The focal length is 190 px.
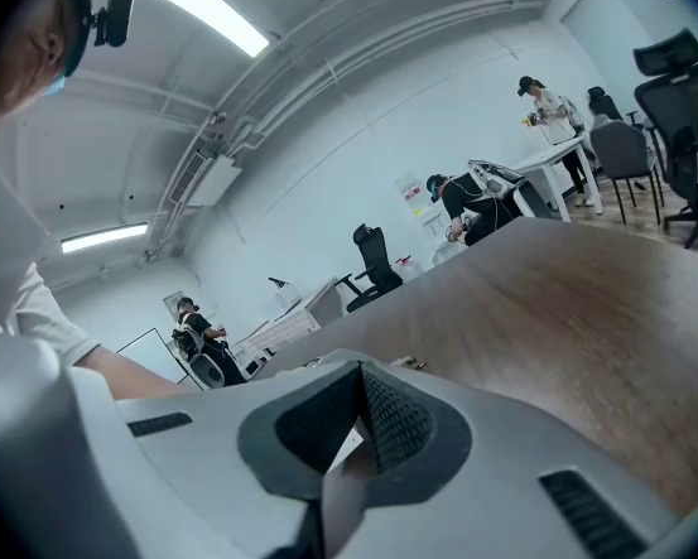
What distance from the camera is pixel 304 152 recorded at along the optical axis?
2248 mm

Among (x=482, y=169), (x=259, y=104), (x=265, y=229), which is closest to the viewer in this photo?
(x=482, y=169)

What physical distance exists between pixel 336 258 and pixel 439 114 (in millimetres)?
2270

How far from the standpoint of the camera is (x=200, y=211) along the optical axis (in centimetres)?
291.5

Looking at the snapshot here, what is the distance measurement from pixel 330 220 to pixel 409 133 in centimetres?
148.1

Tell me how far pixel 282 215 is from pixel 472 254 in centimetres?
264.3

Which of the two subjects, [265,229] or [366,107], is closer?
[366,107]

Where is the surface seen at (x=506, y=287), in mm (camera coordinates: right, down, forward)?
(307, 18, 306)

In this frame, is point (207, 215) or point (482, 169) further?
point (207, 215)

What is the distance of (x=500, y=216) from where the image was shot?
1084 mm

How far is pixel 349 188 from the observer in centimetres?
226.4

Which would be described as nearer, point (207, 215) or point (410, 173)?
point (410, 173)

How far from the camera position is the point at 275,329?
6.556ft

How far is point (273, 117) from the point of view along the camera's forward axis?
172.8 cm

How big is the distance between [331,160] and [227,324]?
374.1 centimetres

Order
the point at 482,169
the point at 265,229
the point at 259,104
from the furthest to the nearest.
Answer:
the point at 265,229 → the point at 259,104 → the point at 482,169

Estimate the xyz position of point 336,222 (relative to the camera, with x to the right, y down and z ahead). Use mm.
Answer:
(-171, -744, 2444)

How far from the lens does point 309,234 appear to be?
2593mm

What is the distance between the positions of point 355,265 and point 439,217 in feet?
4.031

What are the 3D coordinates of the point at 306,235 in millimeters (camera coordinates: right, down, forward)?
(-605, -615, 2616)

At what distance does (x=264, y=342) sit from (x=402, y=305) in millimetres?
2068

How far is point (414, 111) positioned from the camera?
1.743 meters

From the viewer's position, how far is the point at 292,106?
67.41 inches
